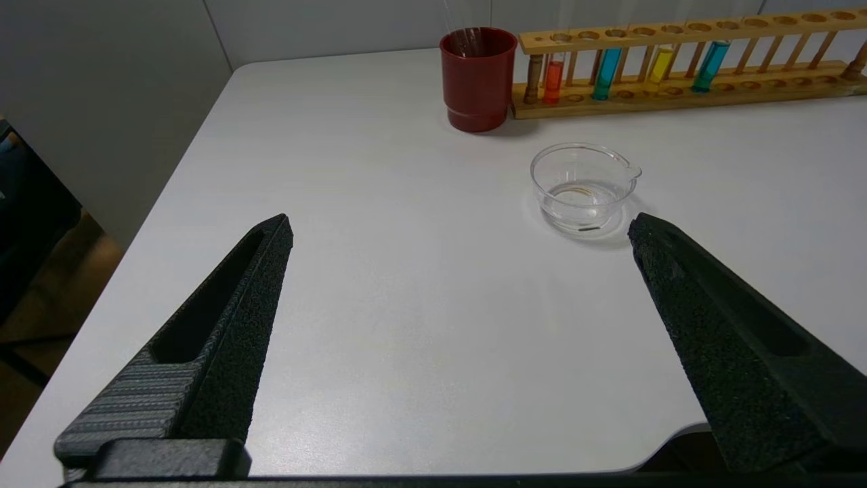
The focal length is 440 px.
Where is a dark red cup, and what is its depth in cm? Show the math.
Pixel: (477, 76)
Opposite edges: (443, 82), (512, 77)
Size in pixels = sqrt((512 - 443)^2 + (82 - 77)^2) = 69 px
True size: about 7.2 cm
Depth = focal length * true size / size in pixels = 440 * 7.2 / 69 = 45.9 cm
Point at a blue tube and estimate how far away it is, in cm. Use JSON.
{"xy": [718, 49], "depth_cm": 46.2}
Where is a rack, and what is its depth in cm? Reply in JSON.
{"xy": [793, 80], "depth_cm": 49.9}
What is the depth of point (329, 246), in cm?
38.5
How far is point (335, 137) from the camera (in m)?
0.49
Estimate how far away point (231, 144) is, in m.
0.50
